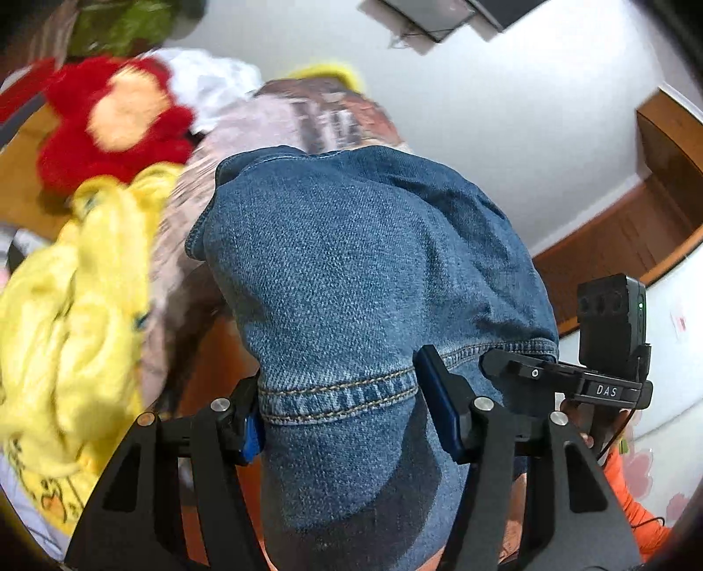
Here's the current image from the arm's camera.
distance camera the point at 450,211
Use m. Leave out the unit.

0.161

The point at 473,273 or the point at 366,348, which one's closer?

point at 366,348

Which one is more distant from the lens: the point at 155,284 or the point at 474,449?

point at 155,284

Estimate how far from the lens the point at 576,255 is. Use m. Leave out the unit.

1.736

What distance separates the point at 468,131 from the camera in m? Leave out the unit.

1.330

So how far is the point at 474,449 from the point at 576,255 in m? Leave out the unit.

2.548

